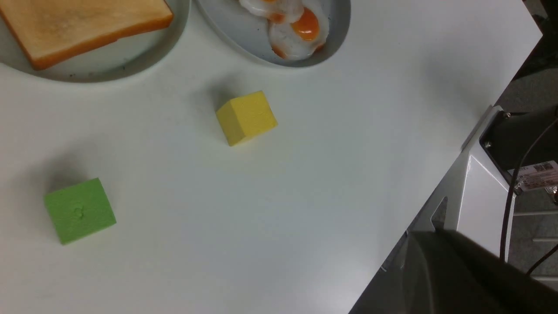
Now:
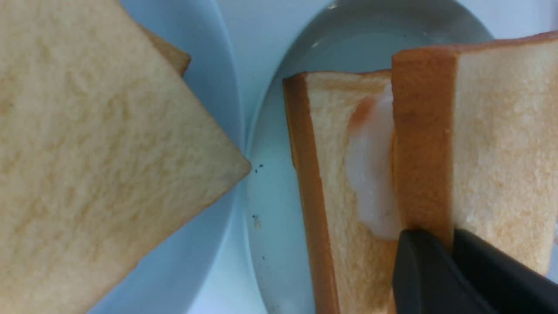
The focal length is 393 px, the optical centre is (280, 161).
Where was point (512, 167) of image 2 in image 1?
out of view
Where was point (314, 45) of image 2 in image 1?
out of view
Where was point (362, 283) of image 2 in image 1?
[40, 26]
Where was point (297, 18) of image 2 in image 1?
out of view
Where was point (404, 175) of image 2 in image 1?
out of view
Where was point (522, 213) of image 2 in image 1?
out of view
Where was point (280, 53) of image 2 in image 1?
out of view
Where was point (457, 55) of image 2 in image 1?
out of view
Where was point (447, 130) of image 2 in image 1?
out of view
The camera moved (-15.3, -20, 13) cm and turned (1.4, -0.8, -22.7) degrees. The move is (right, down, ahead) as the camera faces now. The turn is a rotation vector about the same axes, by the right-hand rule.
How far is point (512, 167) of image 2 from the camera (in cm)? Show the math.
Match in image 1: out of view, so can't triangulate
Depth ≈ 12.2 cm
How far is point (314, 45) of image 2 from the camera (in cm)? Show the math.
Match in image 1: out of view, so can't triangulate
Depth ≈ 16.9 cm
